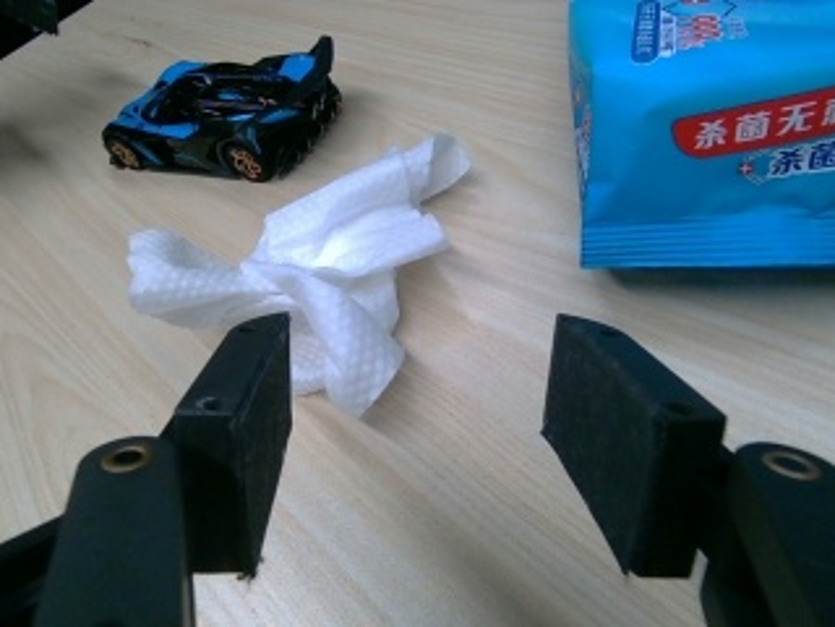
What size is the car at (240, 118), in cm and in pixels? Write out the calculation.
Actual size ≈ 12.8 cm
Edge pixels: (105, 141), (340, 101)
Size in the image = √((340 − 105)² + (141 − 101)²) = 238 px
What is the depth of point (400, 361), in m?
0.167
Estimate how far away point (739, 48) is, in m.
0.135
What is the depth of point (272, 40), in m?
0.364
